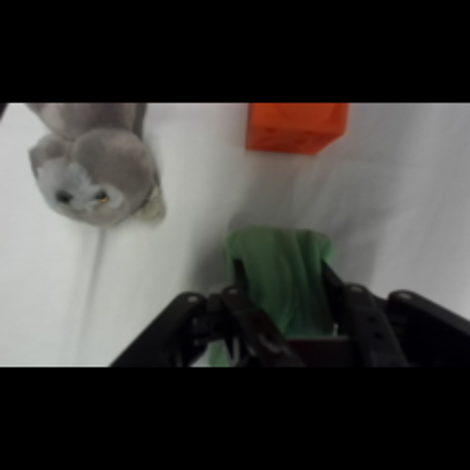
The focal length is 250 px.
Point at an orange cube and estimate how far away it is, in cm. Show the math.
Location: (286, 129)
Endpoints: (248, 129), (345, 129)
Size in pixels = 345 - 248 = 97 px
True size ≈ 5.7 cm
Depth = focal length · true size / size in pixels = 250 · 5.7 / 97 = 14.7 cm
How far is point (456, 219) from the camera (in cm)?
20.6
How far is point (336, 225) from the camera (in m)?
0.21
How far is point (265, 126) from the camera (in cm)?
14.9
